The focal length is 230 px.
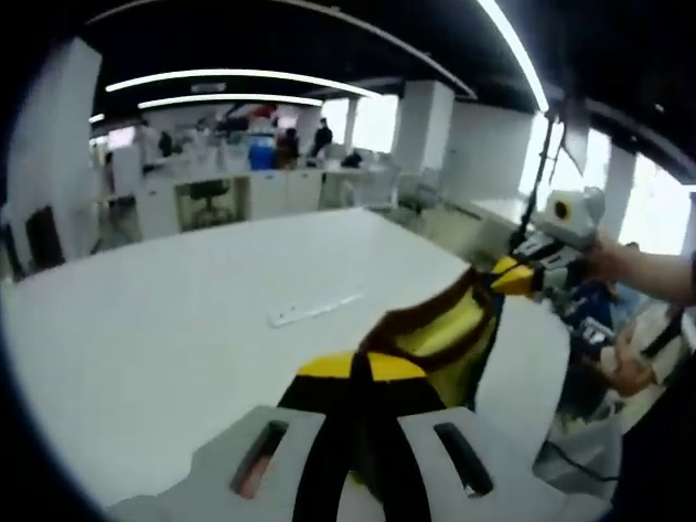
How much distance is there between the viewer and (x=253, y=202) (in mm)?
2108

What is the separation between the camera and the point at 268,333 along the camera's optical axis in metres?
0.448

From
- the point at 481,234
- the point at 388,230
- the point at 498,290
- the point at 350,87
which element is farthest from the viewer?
the point at 350,87

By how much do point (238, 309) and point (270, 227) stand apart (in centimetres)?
47.9

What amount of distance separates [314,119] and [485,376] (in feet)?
26.598

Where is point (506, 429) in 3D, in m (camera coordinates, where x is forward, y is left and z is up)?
(0.267, -0.282, -0.312)

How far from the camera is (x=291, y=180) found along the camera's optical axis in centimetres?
224.4

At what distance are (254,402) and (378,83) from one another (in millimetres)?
5929

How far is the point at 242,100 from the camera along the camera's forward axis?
18.393 ft

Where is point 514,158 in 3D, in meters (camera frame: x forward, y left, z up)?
(3.479, -3.306, 2.034)

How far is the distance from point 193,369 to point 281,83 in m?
7.337

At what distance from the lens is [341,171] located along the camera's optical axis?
2512 mm

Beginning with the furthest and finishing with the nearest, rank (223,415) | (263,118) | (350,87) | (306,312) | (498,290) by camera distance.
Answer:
(263,118) → (350,87) → (306,312) → (223,415) → (498,290)

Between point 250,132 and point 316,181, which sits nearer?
point 316,181

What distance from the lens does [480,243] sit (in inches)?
86.92

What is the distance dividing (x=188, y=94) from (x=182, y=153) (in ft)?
6.800

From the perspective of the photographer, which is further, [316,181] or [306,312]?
[316,181]

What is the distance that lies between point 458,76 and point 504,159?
191.2 centimetres

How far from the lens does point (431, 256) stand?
0.847m

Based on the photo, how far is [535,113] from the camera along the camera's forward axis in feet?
8.940

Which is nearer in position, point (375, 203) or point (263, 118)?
point (375, 203)

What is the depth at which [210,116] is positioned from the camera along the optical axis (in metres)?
5.193

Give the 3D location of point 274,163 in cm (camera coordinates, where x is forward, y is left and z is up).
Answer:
(217.0, 76.3, 98.2)
